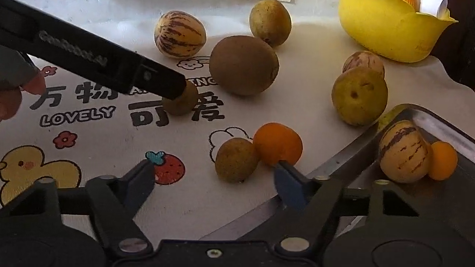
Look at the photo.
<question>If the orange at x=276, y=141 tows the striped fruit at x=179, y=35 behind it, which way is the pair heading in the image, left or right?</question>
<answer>Right.</answer>
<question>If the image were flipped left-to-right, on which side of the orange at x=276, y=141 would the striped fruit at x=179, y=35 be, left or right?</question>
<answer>Right.</answer>
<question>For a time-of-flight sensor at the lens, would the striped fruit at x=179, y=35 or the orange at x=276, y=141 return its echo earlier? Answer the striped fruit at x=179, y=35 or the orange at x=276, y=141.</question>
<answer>The orange.</answer>
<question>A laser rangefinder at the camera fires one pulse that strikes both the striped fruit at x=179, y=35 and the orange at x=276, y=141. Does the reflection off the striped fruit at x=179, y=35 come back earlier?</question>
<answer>No.</answer>
